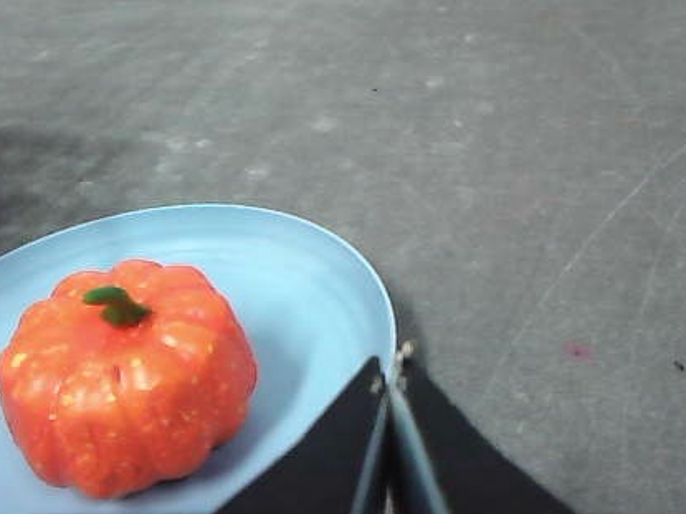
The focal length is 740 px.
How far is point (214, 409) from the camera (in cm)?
23.9
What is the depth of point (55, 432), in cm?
22.2
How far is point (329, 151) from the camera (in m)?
0.441
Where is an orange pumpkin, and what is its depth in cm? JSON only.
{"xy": [124, 371], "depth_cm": 22.5}
